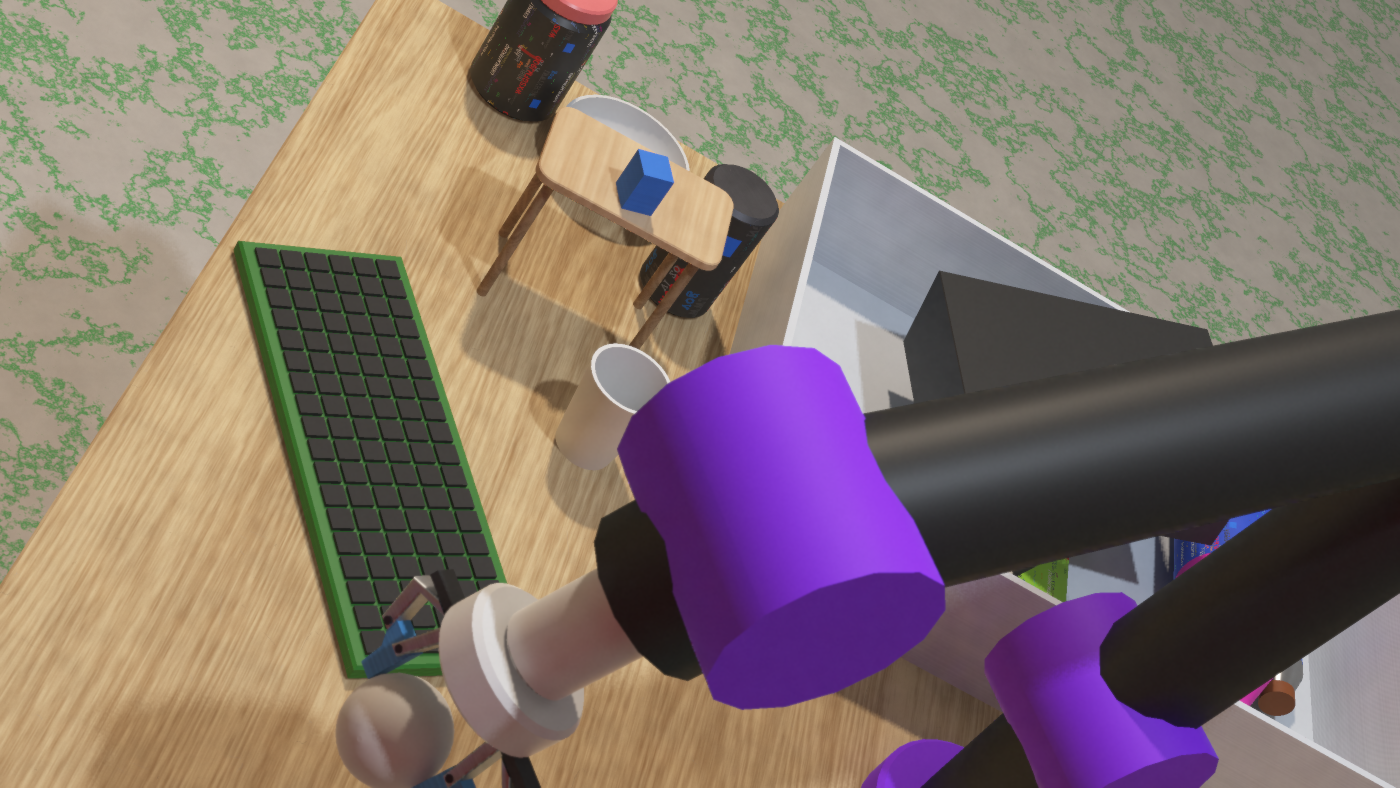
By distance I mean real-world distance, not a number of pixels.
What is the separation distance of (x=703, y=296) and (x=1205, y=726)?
1.691 ft

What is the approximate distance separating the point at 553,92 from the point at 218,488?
53.4 centimetres

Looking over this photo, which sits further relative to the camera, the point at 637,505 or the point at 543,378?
the point at 543,378

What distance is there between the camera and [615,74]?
3.27m

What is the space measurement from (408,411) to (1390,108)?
12.697ft

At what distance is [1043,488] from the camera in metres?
0.90

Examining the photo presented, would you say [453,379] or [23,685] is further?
[453,379]

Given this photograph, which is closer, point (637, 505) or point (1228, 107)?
point (637, 505)

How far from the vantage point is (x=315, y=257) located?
58.06 inches

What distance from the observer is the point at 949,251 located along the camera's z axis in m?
1.77

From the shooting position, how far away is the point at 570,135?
1.52 meters

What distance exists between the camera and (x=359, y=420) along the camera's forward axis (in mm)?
1395

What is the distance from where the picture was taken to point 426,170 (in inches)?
64.02

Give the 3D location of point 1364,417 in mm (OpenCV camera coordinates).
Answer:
(321, 11, 981)

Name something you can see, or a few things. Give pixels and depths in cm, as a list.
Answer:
- block [644, 182]: 147.7 cm
- keyboard [366, 437]: 138.8 cm

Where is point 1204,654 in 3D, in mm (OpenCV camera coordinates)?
(306, 158, 1231)

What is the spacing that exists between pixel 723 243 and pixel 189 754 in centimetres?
56.9

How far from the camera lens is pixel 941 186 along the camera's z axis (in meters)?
3.55
